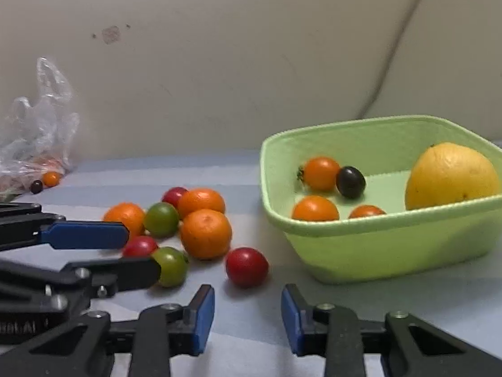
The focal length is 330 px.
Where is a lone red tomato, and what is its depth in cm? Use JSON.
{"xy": [247, 267], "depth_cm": 19.5}
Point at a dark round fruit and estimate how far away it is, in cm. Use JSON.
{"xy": [350, 181], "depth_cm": 25.5}
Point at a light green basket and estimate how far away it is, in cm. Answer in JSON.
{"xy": [389, 248], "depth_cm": 15.7}
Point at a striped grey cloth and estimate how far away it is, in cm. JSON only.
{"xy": [478, 306], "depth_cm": 14.2}
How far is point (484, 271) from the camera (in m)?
0.16
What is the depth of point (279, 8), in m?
0.35
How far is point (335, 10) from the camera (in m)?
0.33
